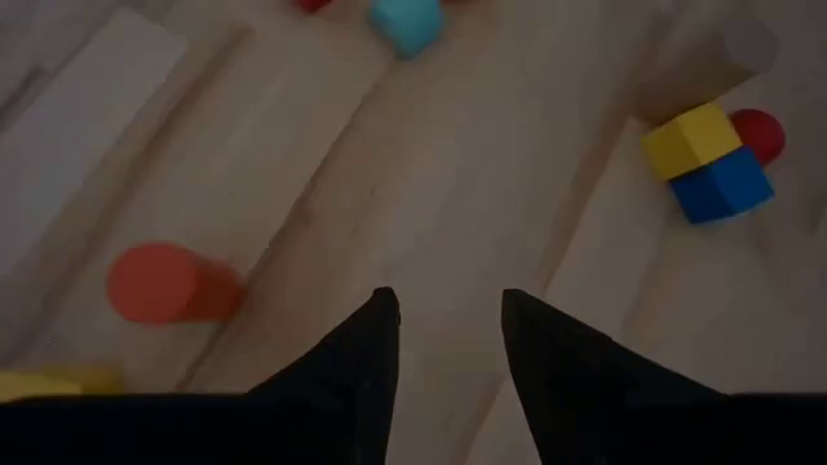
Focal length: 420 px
How wide is the red cylinder near column 163, row 284, so I know how far to open the claw in inches? Answer in a sentence.
=> The true width of the red cylinder near column 163, row 284 is 1.1 inches.
